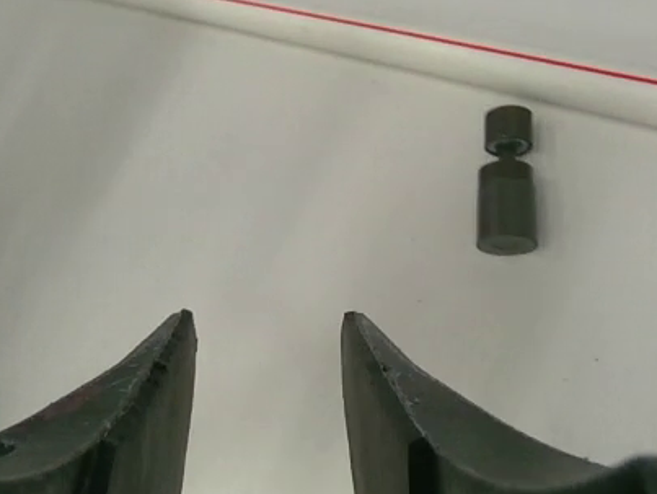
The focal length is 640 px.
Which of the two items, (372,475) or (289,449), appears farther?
(289,449)

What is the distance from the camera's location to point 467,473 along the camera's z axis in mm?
64

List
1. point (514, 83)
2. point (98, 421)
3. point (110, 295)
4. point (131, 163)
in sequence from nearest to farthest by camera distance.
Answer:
point (98, 421) < point (514, 83) < point (110, 295) < point (131, 163)

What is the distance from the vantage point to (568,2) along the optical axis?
1.148 ft

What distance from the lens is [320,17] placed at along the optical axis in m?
0.387

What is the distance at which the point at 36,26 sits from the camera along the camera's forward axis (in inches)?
21.94

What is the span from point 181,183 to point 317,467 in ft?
0.673

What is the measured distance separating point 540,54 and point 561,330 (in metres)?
0.134

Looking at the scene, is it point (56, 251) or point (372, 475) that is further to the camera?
point (56, 251)

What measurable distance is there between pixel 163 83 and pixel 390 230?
0.221 meters

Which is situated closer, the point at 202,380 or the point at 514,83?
the point at 514,83

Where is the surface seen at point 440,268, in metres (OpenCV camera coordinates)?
(0.057, 0.011, 0.331)

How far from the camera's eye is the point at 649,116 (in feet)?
0.986

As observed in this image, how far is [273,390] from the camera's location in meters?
0.347

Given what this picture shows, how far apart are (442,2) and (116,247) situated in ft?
0.861

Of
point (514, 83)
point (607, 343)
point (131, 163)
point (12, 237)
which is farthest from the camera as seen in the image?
point (12, 237)

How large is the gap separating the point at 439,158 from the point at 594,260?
0.095 meters

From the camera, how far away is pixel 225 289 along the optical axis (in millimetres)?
381

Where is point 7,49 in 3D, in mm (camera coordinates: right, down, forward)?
(-297, -183, 567)

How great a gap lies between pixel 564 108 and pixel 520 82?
2.6cm

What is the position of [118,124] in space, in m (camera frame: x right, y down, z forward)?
(-0.158, -0.092, 0.469)

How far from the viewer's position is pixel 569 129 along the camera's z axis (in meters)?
0.325

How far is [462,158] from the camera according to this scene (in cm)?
34.4
